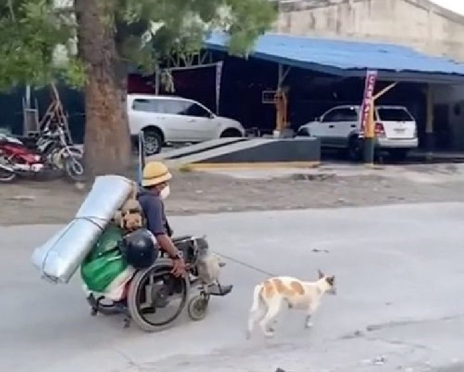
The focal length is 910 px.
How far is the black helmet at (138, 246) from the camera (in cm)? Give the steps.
Edge pixels: (140, 228), (140, 268)
Physical size ≈ 30.4 cm
Size in pixels = 268 - 228 = 40 px
Distance = focal length × physical size / size in pixels = 910 × 30.4 / 40 = 691.6 cm
